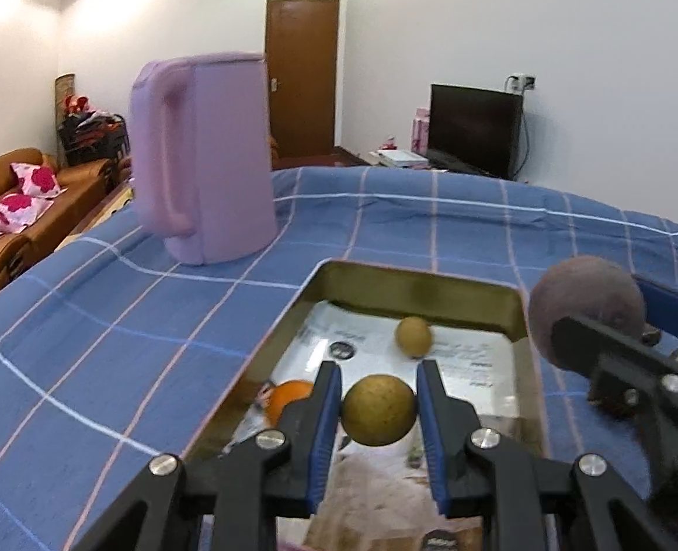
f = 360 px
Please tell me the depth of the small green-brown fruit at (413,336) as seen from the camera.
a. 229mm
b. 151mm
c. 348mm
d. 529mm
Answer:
a. 229mm
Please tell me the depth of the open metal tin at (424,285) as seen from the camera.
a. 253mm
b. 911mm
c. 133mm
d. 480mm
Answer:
a. 253mm
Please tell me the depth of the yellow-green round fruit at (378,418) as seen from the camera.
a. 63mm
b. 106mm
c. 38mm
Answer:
b. 106mm
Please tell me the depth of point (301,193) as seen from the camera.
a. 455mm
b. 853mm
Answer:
a. 455mm
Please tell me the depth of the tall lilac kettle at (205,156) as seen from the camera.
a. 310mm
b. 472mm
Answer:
a. 310mm
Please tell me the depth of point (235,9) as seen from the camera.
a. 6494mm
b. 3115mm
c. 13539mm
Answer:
b. 3115mm
